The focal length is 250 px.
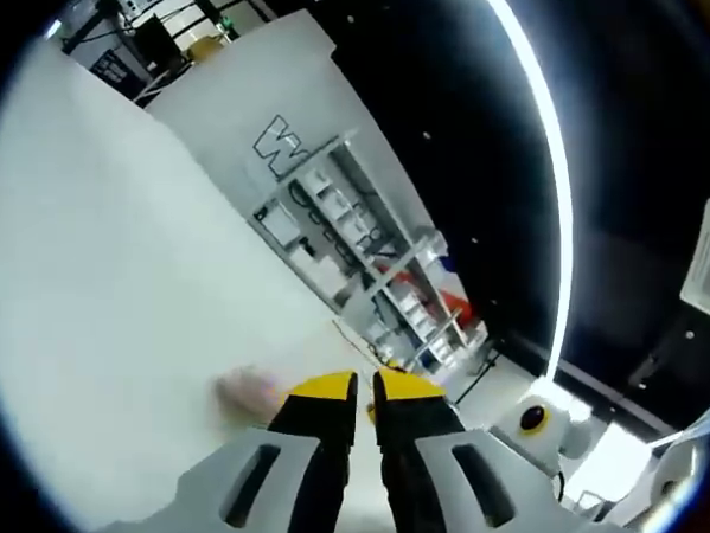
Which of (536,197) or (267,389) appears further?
(536,197)

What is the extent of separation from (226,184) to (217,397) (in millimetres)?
2747

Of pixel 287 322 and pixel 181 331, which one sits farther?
pixel 287 322

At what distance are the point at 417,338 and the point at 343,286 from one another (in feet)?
6.347

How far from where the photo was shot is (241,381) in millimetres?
185

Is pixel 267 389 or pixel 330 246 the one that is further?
pixel 330 246

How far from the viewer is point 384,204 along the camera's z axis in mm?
2800

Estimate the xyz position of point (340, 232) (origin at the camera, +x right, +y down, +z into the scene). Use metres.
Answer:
(-0.149, -0.351, 2.606)

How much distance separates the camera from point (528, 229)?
99.88 inches

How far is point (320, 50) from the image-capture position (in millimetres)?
2117

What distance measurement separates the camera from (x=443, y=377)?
15.312ft

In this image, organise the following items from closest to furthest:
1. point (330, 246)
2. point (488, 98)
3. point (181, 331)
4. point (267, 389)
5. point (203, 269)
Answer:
point (181, 331) < point (267, 389) < point (203, 269) < point (488, 98) < point (330, 246)

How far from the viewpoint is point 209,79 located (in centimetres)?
171.3

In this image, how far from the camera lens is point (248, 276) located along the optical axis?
1.526ft

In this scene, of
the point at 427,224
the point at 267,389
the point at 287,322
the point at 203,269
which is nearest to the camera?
the point at 267,389

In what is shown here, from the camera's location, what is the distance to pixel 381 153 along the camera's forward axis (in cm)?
309.2

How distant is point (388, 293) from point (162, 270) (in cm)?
317.1

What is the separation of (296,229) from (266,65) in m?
1.908

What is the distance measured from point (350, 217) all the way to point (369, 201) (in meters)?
0.572

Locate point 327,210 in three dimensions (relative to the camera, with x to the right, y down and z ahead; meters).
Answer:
(-0.276, -0.565, 2.481)

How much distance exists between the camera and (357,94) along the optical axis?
8.612 feet

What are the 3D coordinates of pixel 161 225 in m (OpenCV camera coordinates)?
(-0.247, -0.050, 0.248)

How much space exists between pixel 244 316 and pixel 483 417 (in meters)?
5.401
